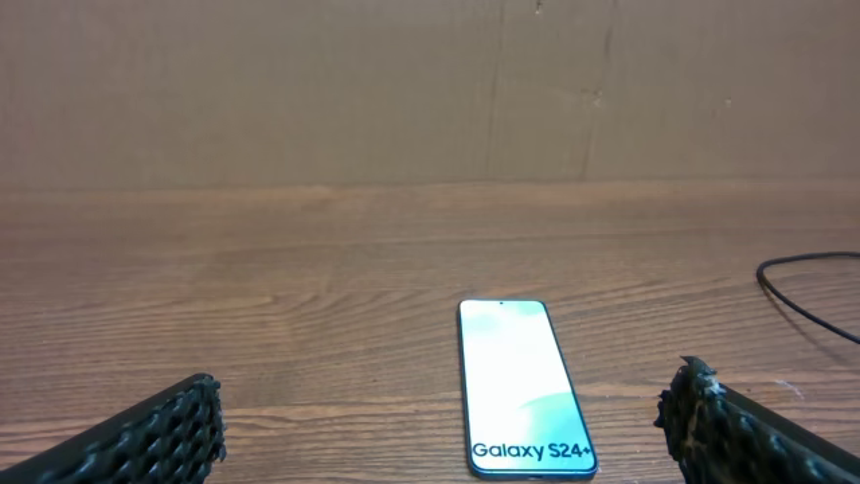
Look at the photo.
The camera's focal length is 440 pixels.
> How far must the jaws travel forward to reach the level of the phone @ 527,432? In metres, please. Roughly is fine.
0.12 meters more.
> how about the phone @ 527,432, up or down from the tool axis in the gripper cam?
Down, in its own frame.
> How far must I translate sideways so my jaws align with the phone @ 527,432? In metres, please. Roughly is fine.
Just about 0.06 meters to the right.
